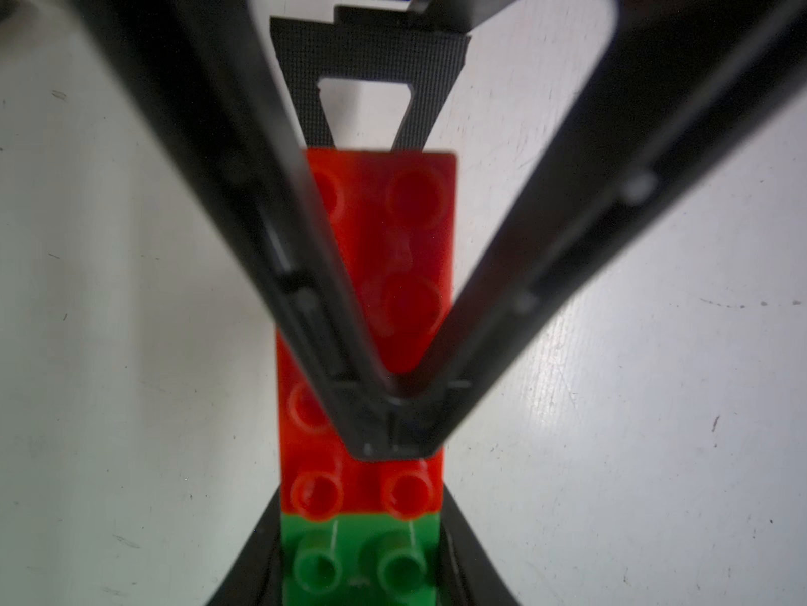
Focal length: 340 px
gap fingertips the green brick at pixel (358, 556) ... 28 mm.
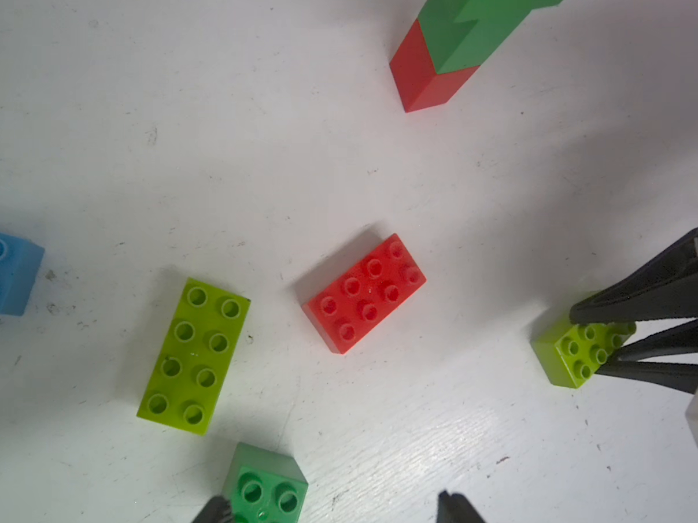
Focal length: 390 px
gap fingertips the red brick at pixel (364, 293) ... 125 mm.
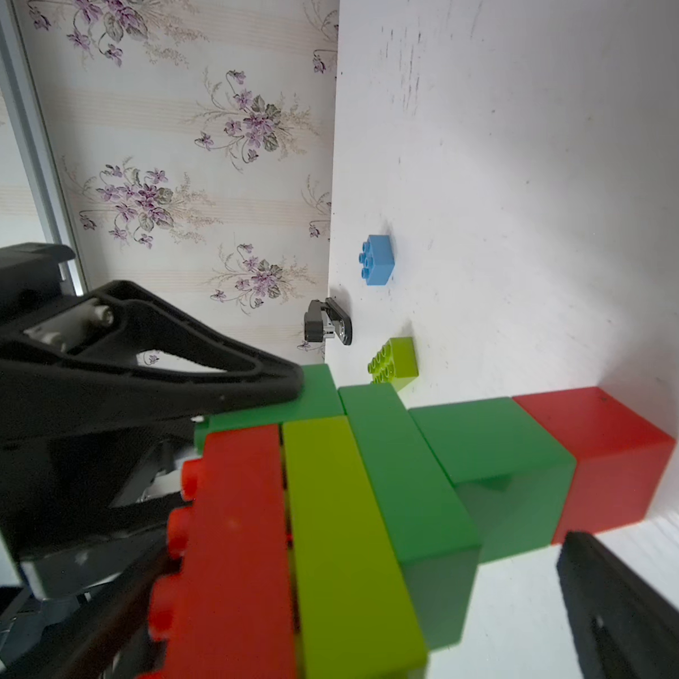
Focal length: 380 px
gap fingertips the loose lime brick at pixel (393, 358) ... 208 mm.
